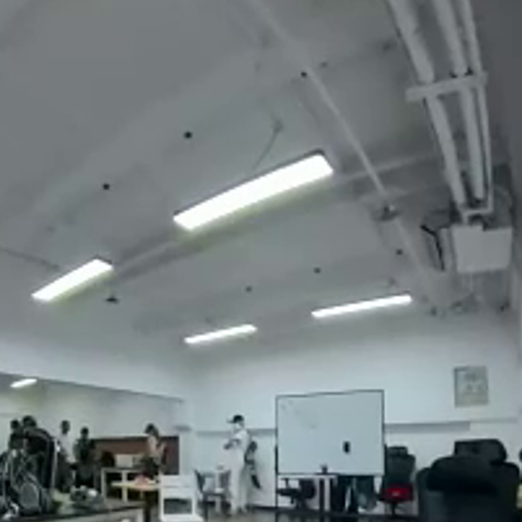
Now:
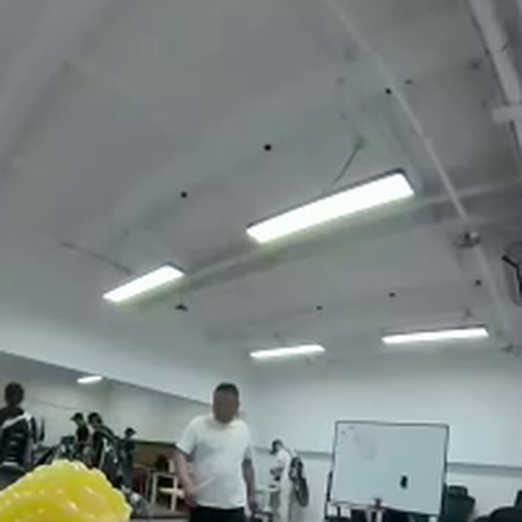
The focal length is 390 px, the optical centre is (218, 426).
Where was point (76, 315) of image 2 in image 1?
[5, 318]
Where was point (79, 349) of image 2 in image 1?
[10, 352]
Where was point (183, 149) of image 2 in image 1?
[103, 141]
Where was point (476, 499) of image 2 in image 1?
[416, 456]
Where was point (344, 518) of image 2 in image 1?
[293, 489]
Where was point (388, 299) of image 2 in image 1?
[314, 275]
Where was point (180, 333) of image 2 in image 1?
[112, 326]
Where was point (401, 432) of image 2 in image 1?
[338, 400]
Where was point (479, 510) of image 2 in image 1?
[420, 464]
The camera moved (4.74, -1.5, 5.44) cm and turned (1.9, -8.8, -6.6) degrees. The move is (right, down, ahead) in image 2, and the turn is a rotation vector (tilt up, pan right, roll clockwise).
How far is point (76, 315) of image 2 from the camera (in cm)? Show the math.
In image 1: (5, 318)
Lens distortion: too large to triangulate
Depth ~ 490.7 cm
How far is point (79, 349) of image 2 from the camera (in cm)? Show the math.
In image 1: (10, 352)
Lens distortion: too large to triangulate
Depth ~ 491.9 cm
